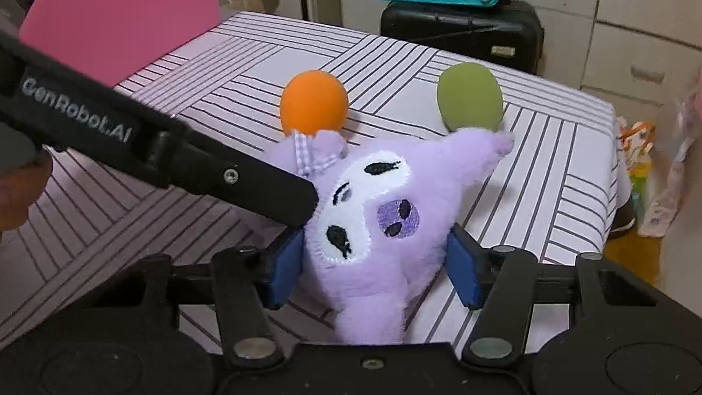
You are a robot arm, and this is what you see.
Is the pointed ear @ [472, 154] less than 1 cm wide? (Y/N) N.
Toward the pointed ear, does the plush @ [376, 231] need to move up or down in the image? Up.
Which horizontal direction must the pointed ear itself travel to be centred in the picture? Left.
